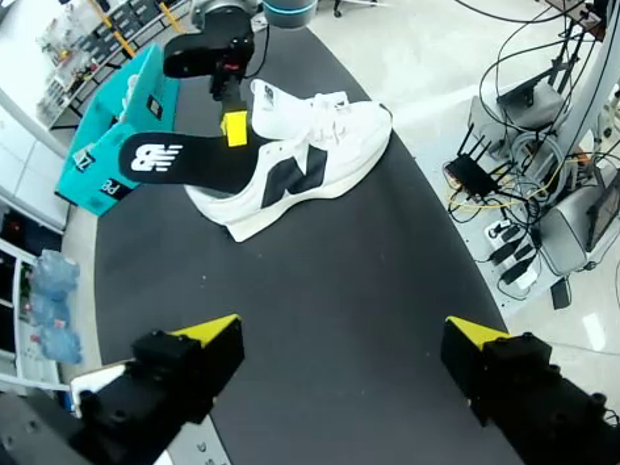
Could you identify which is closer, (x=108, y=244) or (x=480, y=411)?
(x=480, y=411)

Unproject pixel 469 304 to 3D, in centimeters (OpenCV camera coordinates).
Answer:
(18.2, 8.5, 27.4)

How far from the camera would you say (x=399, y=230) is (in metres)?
0.332

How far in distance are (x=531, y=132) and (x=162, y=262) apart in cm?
115.9

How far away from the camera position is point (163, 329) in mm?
393

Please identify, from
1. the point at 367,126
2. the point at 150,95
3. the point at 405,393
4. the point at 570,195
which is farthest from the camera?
the point at 570,195

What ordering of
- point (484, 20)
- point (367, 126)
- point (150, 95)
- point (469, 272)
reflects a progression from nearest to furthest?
point (469, 272) → point (367, 126) → point (150, 95) → point (484, 20)

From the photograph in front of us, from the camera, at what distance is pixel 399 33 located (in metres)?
1.613

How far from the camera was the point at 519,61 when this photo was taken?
1219 millimetres

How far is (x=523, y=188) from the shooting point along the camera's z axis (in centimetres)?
81.0

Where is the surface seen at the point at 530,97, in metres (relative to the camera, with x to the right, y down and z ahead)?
(0.830, -0.520, 0.716)

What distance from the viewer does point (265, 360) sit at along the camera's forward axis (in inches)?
12.84

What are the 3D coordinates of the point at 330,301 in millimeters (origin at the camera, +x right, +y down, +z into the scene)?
(24, 84, 329)

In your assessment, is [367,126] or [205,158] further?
[367,126]

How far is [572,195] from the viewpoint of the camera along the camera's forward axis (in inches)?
23.74

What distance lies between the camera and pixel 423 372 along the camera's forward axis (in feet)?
0.870

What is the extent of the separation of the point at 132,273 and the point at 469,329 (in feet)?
1.828

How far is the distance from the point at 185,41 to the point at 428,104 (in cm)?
140.2

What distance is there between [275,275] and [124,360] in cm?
37.0

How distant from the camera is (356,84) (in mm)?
451

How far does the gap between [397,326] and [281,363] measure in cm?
14.9

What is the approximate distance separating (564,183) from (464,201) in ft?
1.360

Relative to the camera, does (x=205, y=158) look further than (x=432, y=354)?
Yes
